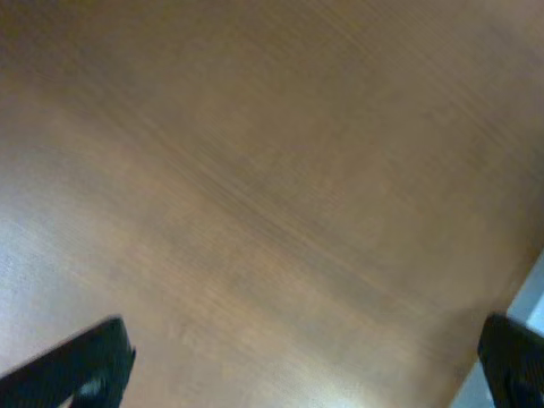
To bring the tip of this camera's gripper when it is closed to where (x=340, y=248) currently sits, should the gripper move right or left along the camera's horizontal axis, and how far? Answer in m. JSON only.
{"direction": "right", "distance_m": 0.049}

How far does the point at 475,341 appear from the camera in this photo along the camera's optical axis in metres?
0.309

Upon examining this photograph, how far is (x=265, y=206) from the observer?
0.991ft

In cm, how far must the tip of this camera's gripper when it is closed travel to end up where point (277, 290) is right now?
21.3

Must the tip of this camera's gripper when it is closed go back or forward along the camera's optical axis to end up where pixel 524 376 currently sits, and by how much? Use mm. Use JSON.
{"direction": "back", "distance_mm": 23}

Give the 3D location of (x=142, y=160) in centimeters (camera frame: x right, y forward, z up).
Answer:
(-10.0, 29.9, 3.4)

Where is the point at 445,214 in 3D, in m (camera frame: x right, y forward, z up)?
(0.151, 0.305, -0.009)

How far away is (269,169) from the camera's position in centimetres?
30.1

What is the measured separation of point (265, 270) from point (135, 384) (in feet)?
0.451

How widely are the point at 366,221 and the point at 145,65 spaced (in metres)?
0.216

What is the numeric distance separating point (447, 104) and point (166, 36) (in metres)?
0.237

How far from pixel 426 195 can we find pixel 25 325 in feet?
1.105

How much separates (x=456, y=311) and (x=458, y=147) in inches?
5.64

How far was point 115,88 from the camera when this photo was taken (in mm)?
297

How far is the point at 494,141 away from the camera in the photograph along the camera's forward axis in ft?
0.998

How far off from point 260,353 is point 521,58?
0.341 meters

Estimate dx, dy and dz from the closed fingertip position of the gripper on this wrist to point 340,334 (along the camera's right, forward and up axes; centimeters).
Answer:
(4.9, 21.2, -7.7)

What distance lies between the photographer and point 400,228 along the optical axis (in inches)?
12.00

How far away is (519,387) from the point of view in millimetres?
76

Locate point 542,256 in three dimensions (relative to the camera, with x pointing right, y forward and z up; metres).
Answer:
(0.244, 0.307, -0.048)

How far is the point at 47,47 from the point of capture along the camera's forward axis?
0.969 feet

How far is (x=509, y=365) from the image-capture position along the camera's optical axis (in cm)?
7.7
